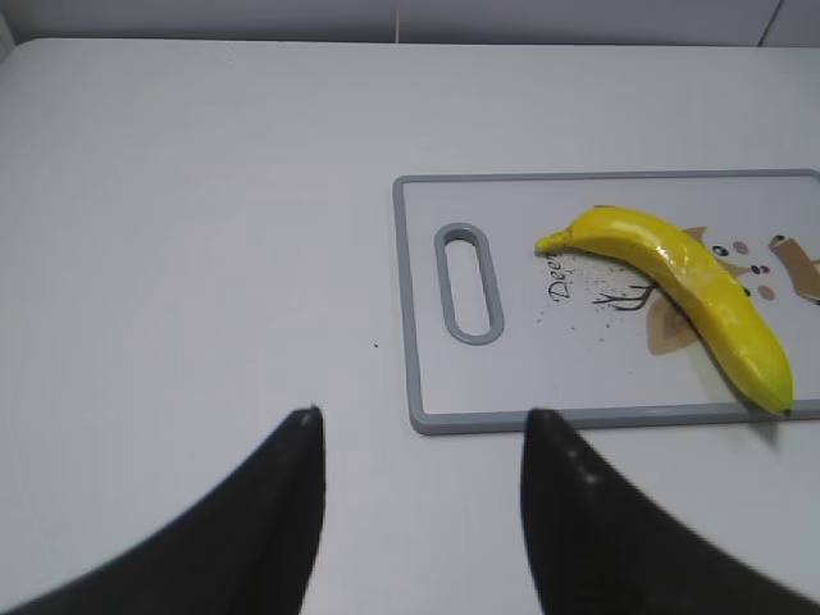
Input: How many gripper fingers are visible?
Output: Two dark gripper fingers are visible.
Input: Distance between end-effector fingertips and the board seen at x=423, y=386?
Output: 11.0in
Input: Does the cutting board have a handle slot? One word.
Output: Yes
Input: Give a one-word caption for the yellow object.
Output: Banana
